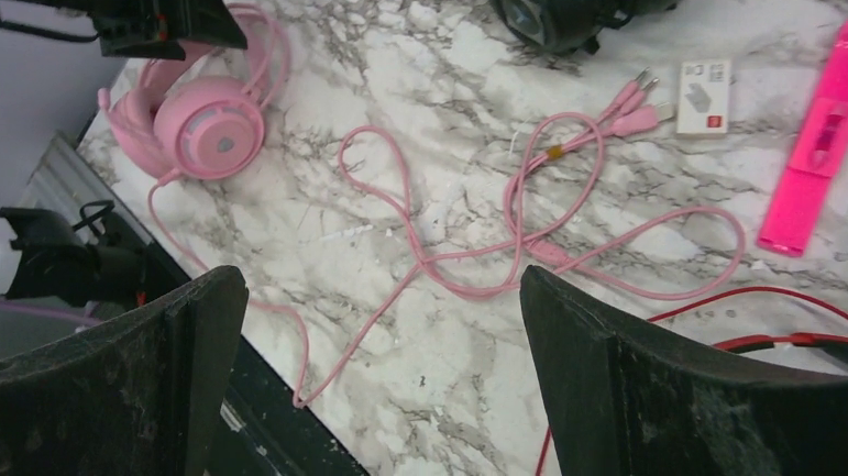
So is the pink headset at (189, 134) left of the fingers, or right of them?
left
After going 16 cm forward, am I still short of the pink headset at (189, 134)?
yes
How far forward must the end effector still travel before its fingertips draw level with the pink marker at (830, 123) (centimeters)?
about 15.9 cm
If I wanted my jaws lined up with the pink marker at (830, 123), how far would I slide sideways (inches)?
right 11.2 in
